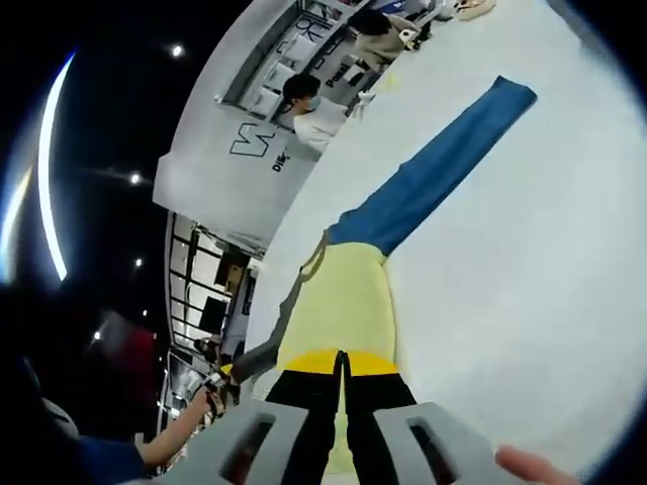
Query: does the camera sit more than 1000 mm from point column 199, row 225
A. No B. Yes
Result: B
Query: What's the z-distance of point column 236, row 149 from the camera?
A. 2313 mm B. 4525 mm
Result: A
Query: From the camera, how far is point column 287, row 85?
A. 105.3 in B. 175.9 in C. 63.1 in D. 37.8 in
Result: D
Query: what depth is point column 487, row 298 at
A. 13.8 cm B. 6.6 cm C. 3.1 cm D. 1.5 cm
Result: A
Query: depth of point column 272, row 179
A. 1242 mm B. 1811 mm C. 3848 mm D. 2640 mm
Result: D
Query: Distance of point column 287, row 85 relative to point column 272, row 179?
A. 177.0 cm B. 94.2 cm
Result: A
